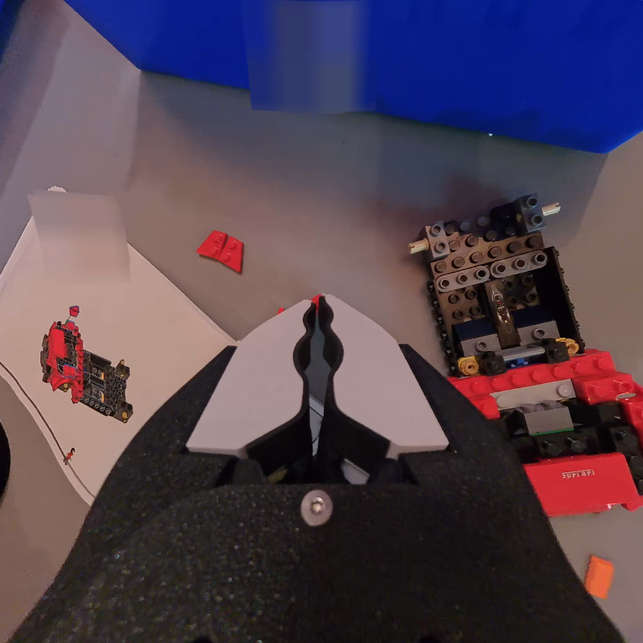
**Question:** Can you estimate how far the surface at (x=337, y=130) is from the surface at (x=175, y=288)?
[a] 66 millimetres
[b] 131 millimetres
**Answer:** b

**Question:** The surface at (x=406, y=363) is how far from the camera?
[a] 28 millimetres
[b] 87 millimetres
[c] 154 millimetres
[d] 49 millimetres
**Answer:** b

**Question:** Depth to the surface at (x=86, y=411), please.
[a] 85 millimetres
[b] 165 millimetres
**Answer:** b

